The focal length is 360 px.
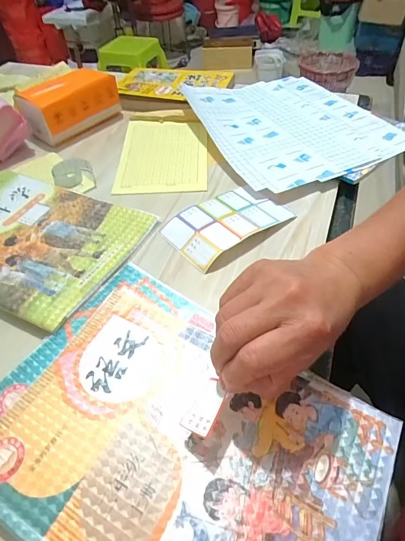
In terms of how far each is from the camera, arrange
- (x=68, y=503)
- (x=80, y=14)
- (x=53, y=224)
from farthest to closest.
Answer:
(x=80, y=14) > (x=53, y=224) > (x=68, y=503)

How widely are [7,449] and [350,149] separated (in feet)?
1.715

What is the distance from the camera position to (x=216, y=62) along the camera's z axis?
2.275 m

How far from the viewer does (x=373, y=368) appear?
18.63 inches

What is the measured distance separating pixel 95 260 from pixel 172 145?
252mm

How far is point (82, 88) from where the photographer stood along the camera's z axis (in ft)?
1.832

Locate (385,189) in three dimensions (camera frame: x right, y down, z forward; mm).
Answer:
(446, -197, 869)

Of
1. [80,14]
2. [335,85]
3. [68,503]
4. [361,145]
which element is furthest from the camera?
[80,14]

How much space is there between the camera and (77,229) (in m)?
0.429

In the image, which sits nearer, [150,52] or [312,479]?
[312,479]

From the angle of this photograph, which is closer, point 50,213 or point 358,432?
point 358,432

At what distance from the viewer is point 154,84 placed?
66.3cm

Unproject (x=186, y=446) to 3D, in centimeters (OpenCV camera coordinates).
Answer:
(-1.1, 12.4, 25.1)

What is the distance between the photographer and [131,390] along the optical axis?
28.1 cm

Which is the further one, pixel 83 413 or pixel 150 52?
pixel 150 52

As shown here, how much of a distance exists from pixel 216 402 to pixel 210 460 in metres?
0.041

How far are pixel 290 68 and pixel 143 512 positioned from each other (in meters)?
2.363

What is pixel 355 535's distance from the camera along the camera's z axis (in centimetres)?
21.3

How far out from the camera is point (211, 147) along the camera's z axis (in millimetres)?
512

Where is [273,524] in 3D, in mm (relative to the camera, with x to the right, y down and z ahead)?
(43, 156, 219)

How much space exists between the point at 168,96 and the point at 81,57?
2156mm

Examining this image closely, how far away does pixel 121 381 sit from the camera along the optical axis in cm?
28.6

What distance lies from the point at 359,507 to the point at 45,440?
0.711 feet
